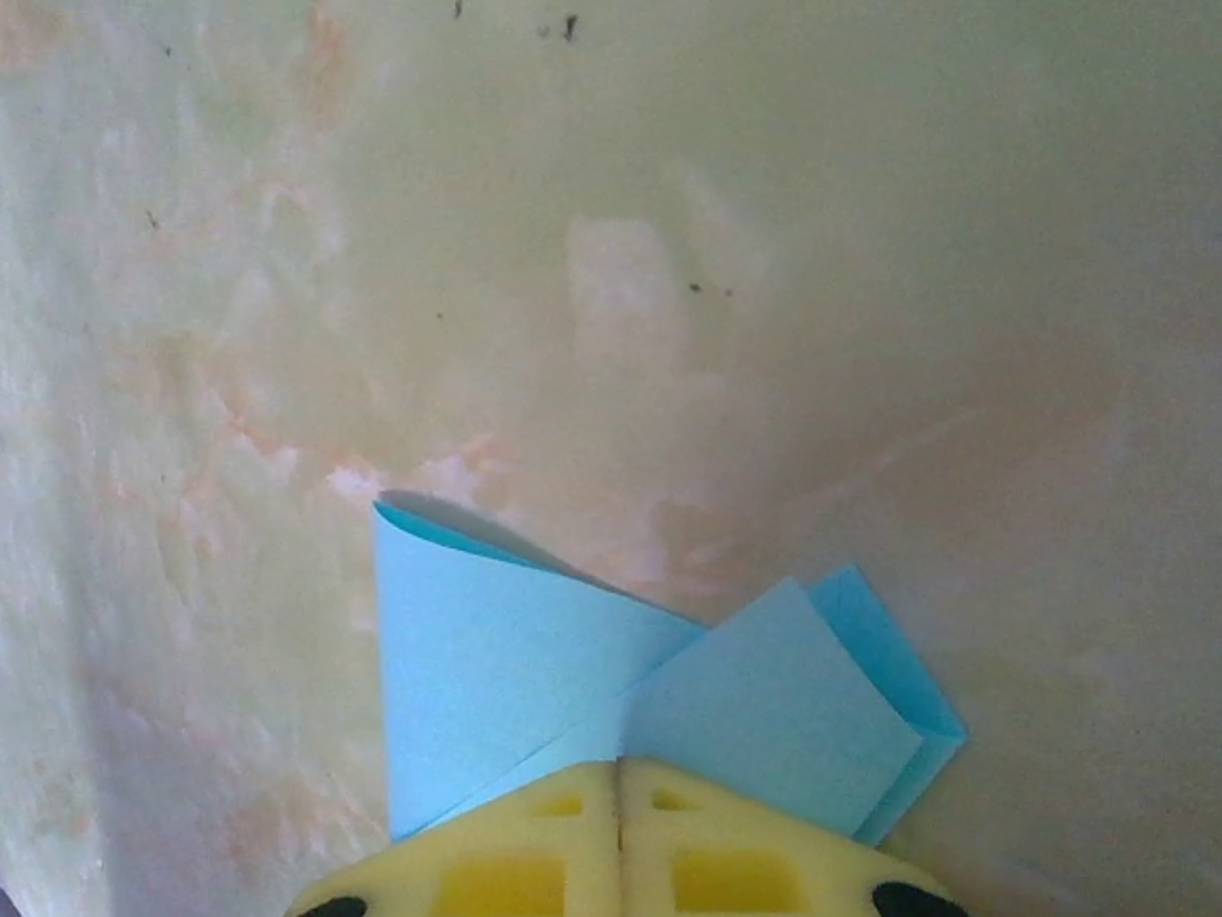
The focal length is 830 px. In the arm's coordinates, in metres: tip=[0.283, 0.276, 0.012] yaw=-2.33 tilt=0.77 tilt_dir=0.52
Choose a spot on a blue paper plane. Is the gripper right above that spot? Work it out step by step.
Blue paper plane: pixel (534, 689)
Where the gripper would land: (633, 789)
Error right in the picture ≈ -0.014 m
Error up in the picture ≈ 0.009 m
Picture right, in the arm's axes = (cos(yaw), sin(yaw)) = (cos(-2.33), sin(-2.33)) = (-0.688, -0.725)
Picture up, in the arm's axes = (-sin(yaw), cos(yaw)) = (0.725, -0.688)
Move = error right * picture right + error up * picture up = -0.014 * (-0.688, -0.725) + 0.009 * (0.725, -0.688) = (0.016, 0.004) m
Goal = tip + move = (0.283, 0.276) + (0.016, 0.004) = (0.299, 0.280) m
Length of the move = sqrt(0.016^2 + 0.004^2) = 0.016 m
Lined up (within 0.02 m)? 0.016 < 0.02, so yes
